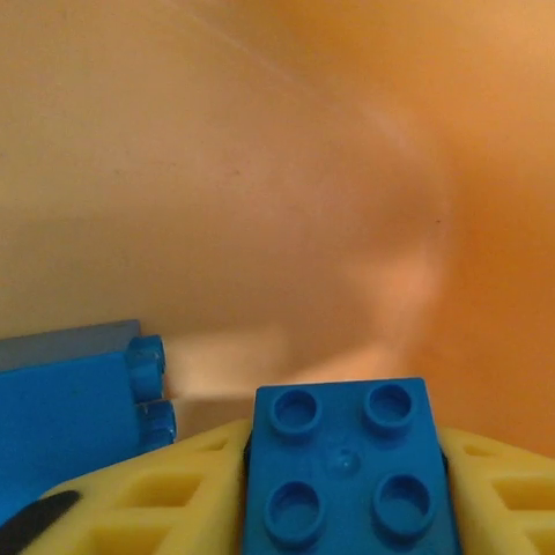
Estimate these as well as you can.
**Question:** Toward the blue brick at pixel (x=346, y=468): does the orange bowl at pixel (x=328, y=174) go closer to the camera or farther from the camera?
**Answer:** closer

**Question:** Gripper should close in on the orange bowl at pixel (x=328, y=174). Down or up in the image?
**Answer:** up

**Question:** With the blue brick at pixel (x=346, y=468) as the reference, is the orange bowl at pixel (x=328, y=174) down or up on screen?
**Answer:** up

